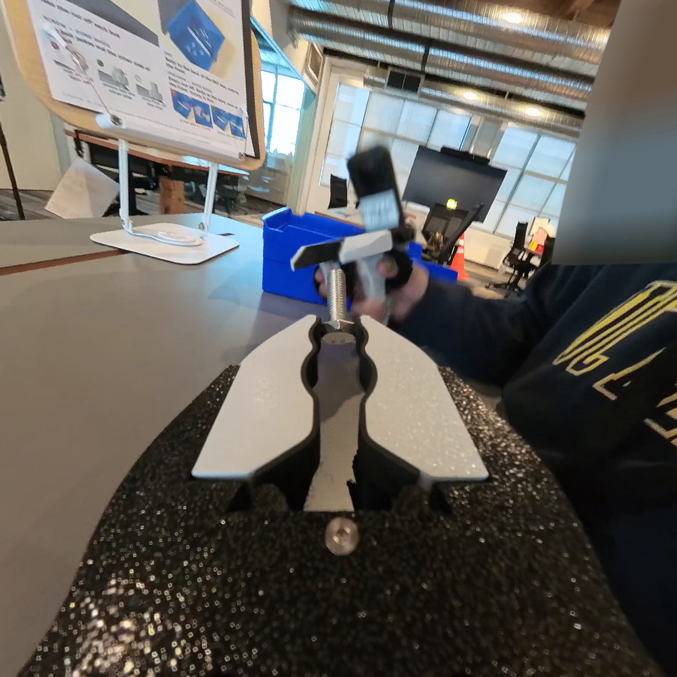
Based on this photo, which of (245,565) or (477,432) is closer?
(245,565)

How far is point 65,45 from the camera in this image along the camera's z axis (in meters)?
0.33

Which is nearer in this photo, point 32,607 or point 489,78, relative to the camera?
point 32,607

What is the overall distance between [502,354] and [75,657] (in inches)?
15.60

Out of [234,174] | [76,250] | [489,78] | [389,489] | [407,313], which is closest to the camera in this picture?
[389,489]

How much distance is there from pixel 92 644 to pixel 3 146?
11.239 ft

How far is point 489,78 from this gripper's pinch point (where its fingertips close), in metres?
5.71

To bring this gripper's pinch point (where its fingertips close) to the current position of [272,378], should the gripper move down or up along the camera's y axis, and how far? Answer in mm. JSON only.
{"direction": "down", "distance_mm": 22}

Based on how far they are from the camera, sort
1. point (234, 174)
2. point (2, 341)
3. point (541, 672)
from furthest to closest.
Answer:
1. point (234, 174)
2. point (2, 341)
3. point (541, 672)

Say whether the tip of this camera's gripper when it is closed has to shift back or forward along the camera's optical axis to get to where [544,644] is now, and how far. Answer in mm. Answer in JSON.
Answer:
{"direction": "back", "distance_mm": 105}

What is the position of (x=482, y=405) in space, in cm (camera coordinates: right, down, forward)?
(4.1, 1.9, 8.1)

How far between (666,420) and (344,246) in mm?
211

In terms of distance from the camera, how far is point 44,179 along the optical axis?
3.16 m

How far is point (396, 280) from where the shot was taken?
0.913 ft

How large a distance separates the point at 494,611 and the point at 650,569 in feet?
0.57

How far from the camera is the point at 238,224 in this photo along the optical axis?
81.6cm

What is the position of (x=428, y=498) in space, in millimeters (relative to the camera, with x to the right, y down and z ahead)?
(20, 35, 63)

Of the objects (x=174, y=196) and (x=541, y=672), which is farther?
(x=174, y=196)

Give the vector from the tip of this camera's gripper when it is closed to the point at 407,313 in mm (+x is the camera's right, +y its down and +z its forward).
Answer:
(86, -22, 214)

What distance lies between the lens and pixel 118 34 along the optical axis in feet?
1.21

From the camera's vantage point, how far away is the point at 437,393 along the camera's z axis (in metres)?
0.09

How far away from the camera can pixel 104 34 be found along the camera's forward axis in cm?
35.8

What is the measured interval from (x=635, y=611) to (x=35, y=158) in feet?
16.06

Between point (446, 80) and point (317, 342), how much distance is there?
673.9cm

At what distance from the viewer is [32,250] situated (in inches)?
14.22

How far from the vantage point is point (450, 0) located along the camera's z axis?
3.17m

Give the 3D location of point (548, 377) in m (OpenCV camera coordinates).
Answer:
(0.185, 0.035, 0.250)
